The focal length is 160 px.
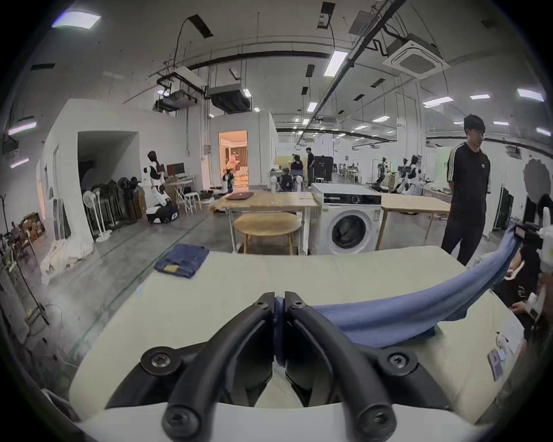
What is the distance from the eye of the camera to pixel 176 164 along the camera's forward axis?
4278 millimetres

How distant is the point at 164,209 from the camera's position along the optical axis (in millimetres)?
2844

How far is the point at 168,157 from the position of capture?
426.9 cm

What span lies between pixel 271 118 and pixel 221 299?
663.6 cm

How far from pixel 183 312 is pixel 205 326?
0.116 m

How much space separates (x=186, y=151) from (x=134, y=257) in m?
4.522

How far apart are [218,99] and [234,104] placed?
1.864 feet

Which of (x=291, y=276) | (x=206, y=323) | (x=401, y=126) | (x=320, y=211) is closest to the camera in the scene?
(x=206, y=323)

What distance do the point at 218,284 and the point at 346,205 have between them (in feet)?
3.777

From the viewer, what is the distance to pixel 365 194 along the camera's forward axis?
1.287 m

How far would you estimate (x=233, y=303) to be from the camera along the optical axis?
57.5 cm

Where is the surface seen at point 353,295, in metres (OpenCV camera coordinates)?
(0.325, 0.314, 0.601)

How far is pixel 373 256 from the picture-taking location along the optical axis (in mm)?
877

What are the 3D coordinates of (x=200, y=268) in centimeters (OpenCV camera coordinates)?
(-39.8, 24.2, 77.5)

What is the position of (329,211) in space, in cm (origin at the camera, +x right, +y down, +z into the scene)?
(44.6, -8.2, 134.6)

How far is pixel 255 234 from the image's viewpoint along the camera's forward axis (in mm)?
1528

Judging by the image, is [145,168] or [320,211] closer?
[320,211]

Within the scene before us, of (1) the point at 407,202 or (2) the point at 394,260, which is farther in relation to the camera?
(1) the point at 407,202

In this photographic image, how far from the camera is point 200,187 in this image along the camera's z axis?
5.382m

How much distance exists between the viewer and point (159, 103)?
132.52 inches

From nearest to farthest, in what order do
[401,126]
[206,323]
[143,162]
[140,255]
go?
[206,323]
[140,255]
[143,162]
[401,126]

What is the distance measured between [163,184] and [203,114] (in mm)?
3527
